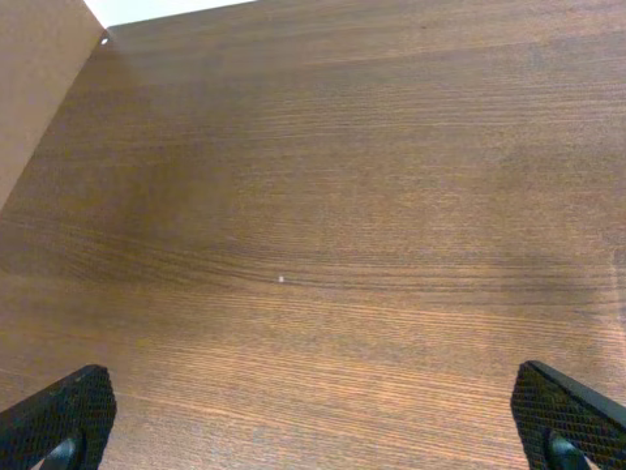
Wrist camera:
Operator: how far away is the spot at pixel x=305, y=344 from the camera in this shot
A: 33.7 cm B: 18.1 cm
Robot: A
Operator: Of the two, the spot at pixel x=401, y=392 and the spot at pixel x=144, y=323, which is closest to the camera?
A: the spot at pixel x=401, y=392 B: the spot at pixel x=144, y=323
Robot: A
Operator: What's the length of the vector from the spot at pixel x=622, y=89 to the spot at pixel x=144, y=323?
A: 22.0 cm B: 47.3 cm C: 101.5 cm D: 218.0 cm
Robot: B
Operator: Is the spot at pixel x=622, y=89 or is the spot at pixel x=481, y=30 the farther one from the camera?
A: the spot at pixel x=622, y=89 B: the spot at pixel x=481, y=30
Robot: B
